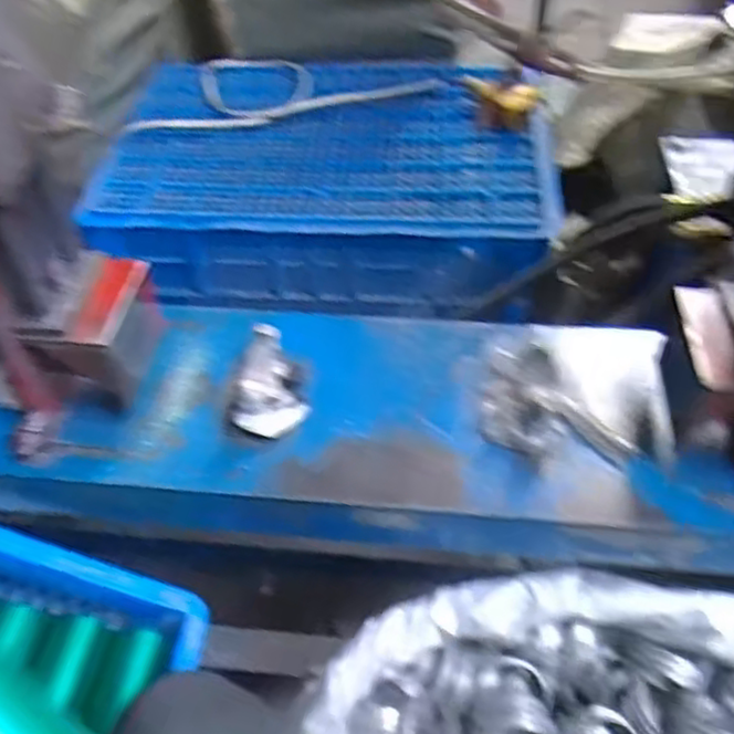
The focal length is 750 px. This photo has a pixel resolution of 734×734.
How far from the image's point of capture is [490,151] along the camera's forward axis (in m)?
1.06

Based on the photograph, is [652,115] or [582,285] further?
[652,115]

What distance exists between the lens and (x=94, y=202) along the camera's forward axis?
974 millimetres

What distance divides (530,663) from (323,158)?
0.74 m

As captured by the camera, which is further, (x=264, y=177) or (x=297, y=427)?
(x=264, y=177)

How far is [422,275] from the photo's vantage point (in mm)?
1046

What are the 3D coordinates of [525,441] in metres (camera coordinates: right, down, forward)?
(0.121, 0.057, 0.571)

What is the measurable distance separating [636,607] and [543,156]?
661 mm

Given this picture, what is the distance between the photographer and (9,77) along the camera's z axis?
0.44m

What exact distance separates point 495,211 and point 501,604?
1.816ft

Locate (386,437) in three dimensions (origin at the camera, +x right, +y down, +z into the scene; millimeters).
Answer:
(15, 55, 592)

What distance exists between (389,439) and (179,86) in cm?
82.0

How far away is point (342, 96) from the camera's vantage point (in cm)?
115.6

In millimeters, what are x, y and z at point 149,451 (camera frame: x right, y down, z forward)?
(-168, 65, 581)

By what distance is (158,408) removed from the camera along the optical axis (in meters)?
0.61

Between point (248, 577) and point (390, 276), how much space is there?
0.46 m

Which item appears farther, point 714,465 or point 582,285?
point 582,285

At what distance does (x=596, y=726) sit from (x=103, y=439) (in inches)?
17.14

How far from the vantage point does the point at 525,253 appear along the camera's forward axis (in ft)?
3.34

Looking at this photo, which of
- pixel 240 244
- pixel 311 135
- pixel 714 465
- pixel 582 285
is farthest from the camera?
pixel 311 135

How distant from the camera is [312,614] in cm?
101.2

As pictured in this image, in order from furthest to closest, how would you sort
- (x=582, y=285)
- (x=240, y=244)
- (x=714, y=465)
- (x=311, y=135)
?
1. (x=311, y=135)
2. (x=240, y=244)
3. (x=582, y=285)
4. (x=714, y=465)

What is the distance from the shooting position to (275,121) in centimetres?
113.2
